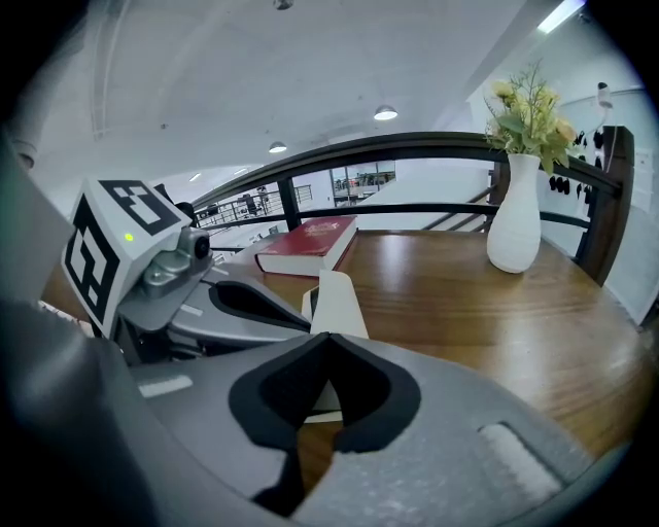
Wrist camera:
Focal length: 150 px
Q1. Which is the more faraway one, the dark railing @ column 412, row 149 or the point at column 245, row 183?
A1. the point at column 245, row 183

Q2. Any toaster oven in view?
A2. nope

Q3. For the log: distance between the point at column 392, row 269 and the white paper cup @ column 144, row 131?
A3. I don't see the white paper cup anywhere in the frame.

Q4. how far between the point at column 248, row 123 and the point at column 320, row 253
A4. 480.7 cm

